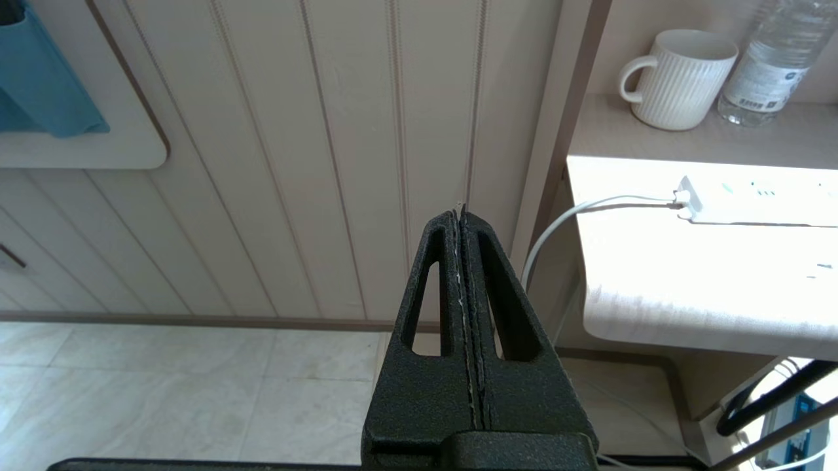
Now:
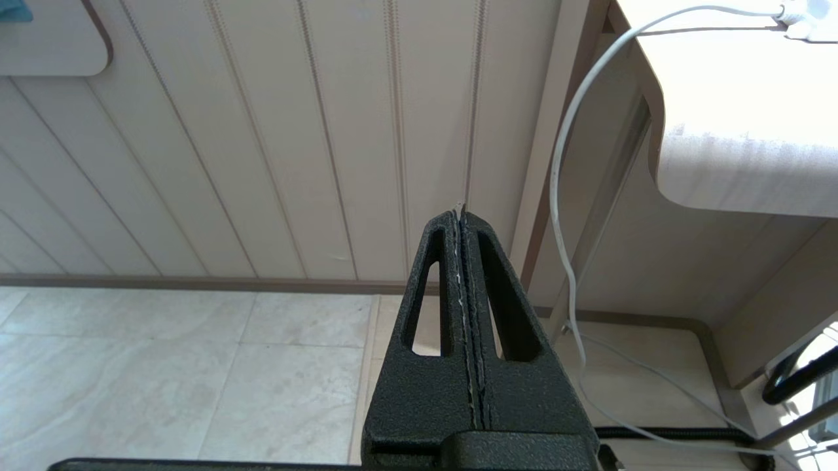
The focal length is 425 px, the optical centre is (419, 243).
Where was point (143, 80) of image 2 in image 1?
[192, 171]
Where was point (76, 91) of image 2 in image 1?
[135, 178]
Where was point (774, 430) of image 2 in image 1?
[726, 458]
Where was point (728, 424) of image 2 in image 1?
[686, 452]
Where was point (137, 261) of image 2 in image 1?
[172, 304]
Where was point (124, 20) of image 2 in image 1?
[180, 130]
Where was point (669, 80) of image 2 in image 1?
[593, 257]
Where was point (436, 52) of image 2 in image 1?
[436, 155]
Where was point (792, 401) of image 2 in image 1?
[743, 431]
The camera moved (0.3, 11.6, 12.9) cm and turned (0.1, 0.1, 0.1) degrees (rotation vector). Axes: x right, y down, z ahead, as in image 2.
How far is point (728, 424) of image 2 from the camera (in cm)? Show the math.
Same point in image 1: (686, 452)
Lens distortion: small
With the camera's turn undone = (686, 452) rotated by (-0.1, -0.1, -0.1) degrees = (686, 452)
Shift in x = 686 - 728 = -42 px
Pixels from centre = 686 - 419 = 267 px
Depth = (focal length × move right - pixels from centre × move ahead) / shift = (425 × 0.3 - 267 × 12.9) / (-42) = (127.5 - 3444.3) / (-42) = -3316.8 / (-42) = 79.0 cm
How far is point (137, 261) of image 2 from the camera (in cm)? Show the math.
Same point in image 1: (172, 304)
Lens distortion: small
With the camera's turn undone = (172, 304) rotated by (-0.1, -0.1, -0.1) degrees = (171, 305)
Shift in y = 305 - 261 = 44 px
Pixels from centre = 305 - 243 = 62 px
Depth = (focal length × move down - pixels from centre × move ahead) / shift = (425 × 11.6 - 62 × 12.9) / 44 = (4930 - 799.8) / 44 = 4130.2 / 44 = 93.9 cm
